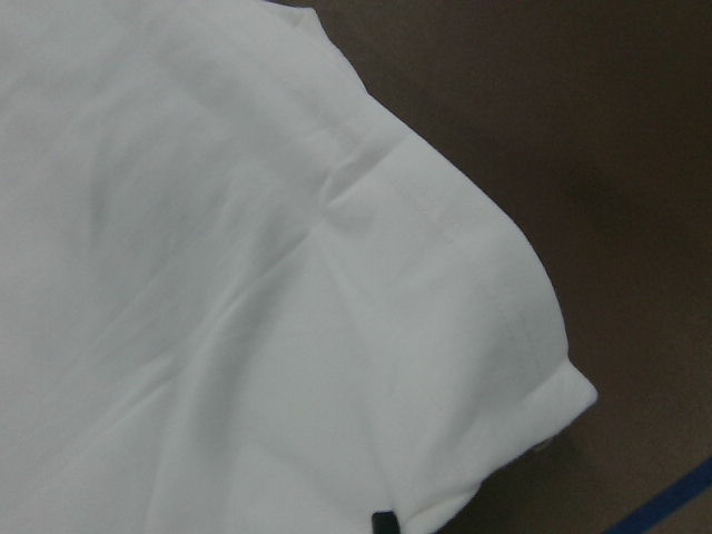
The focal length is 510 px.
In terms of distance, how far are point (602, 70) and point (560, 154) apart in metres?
0.042

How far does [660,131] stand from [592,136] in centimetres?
2.9

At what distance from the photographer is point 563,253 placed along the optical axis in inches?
8.96

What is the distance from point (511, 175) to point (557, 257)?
0.139 ft

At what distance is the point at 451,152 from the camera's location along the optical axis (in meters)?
0.237

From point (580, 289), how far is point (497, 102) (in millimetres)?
92

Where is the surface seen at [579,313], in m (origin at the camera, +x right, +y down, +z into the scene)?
(0.097, 0.021, 0.225)

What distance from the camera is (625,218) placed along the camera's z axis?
226mm

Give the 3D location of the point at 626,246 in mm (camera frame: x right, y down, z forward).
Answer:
(118, -8, 225)

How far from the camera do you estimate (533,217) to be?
230mm

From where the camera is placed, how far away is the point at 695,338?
220 mm

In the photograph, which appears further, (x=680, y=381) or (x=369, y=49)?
(x=369, y=49)

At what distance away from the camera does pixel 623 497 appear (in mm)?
221

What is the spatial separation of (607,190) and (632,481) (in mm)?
126

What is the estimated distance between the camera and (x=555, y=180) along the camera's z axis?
0.230 metres

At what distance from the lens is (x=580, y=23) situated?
0.768ft

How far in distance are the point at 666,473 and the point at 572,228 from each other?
0.112 m

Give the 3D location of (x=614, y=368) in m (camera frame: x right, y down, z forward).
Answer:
(0.111, 0.045, 0.223)

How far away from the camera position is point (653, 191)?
22.5 centimetres
